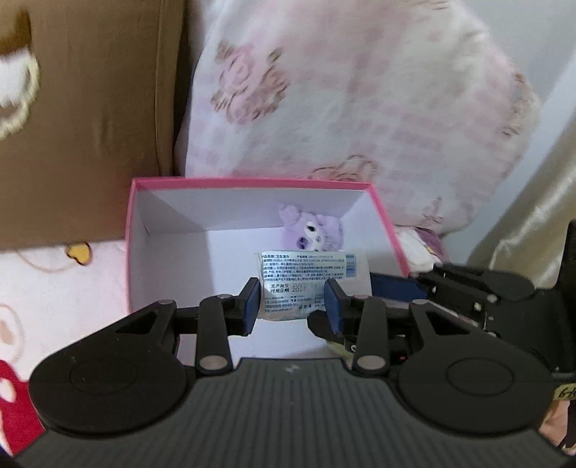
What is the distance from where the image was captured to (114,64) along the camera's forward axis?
16.9 cm

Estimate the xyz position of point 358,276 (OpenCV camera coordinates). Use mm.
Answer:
(42, 31, 165)

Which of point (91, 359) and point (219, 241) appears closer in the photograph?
point (91, 359)

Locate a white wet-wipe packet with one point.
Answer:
[306,274]

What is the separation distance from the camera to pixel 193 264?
0.324 m

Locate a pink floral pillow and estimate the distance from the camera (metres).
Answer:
(360, 90), 0.250 metres

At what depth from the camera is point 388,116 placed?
28.3cm

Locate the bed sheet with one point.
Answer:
(54,295)

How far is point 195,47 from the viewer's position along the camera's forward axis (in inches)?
8.06

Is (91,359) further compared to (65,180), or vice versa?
(65,180)

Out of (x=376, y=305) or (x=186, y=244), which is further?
(x=186, y=244)

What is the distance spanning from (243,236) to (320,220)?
0.109m

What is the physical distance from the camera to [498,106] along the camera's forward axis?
290 mm

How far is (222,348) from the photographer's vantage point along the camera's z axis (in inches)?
2.67

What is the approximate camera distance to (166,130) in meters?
0.237

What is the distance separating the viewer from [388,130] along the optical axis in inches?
11.82

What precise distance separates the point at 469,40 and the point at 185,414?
0.401 meters

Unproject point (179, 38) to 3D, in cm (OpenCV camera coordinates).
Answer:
(-10.2, -17.1, 18.4)

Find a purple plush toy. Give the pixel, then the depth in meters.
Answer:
[315,232], 0.360 meters

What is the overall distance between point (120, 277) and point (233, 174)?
0.192 meters

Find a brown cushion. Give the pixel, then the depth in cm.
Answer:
(90, 126), 19.3 cm

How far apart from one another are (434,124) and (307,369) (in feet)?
1.152

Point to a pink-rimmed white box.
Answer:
[144, 230]
